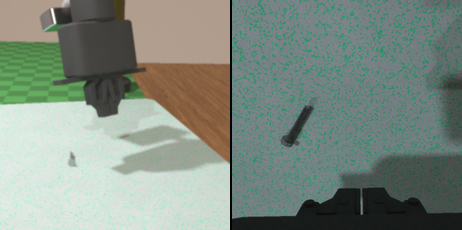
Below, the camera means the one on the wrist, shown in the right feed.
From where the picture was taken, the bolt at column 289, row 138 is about 17 centimetres away.
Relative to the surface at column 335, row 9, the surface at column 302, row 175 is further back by 5 centimetres.
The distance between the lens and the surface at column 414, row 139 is 18 centimetres.
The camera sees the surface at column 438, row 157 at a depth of 18 centimetres.
